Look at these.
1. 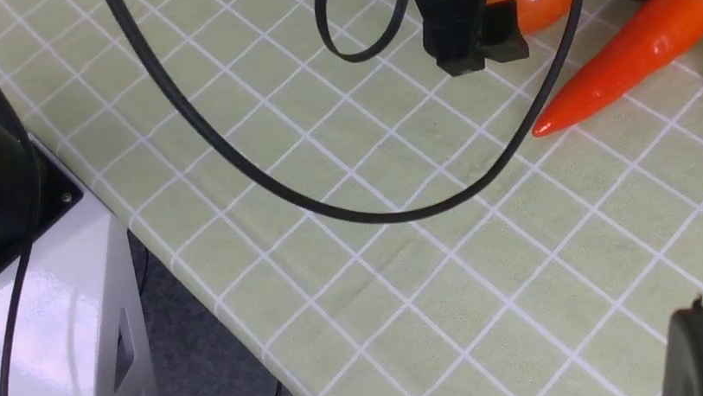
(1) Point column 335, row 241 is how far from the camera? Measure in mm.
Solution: 514 mm from the camera.
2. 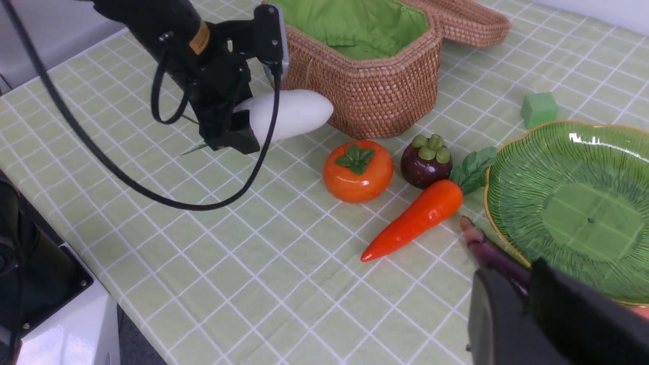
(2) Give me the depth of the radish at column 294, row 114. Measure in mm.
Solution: That's 512 mm.
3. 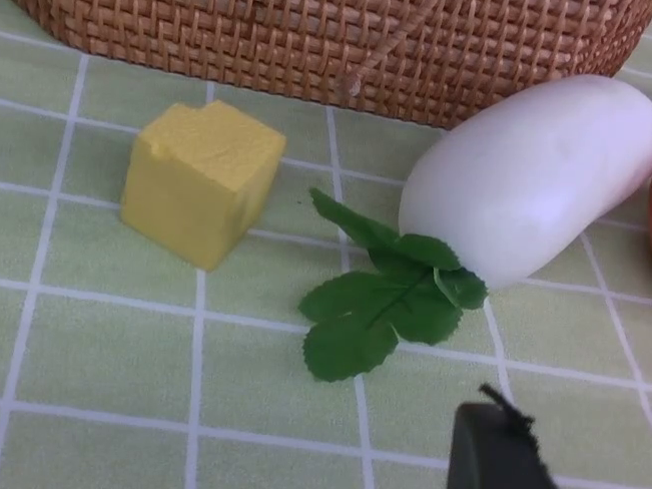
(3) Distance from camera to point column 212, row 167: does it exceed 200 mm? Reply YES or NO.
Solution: YES
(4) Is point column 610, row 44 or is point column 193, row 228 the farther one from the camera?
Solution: The more distant is point column 610, row 44.
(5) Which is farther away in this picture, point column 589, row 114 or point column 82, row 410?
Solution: Point column 589, row 114 is farther.
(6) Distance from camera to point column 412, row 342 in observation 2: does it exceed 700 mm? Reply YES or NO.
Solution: NO
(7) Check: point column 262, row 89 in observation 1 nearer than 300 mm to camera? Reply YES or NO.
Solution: NO
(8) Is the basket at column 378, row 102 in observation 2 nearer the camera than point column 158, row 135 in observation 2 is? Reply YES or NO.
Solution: YES
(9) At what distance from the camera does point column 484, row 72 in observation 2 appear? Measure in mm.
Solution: Approximately 725 mm.
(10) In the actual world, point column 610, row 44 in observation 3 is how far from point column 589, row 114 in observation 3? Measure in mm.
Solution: Roughly 61 mm in a straight line.
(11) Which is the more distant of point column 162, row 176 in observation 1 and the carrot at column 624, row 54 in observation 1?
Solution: That's point column 162, row 176 in observation 1.
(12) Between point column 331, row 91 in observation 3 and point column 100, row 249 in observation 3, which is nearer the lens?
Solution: Point column 100, row 249 in observation 3.
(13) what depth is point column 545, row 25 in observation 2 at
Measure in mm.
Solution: Roughly 787 mm.
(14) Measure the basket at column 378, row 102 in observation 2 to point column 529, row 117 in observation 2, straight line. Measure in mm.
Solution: Somewhere around 210 mm.
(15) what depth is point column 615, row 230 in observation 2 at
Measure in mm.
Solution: I'd estimate 525 mm.
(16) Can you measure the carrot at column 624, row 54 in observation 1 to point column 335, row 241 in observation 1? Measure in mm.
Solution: The distance is about 220 mm.
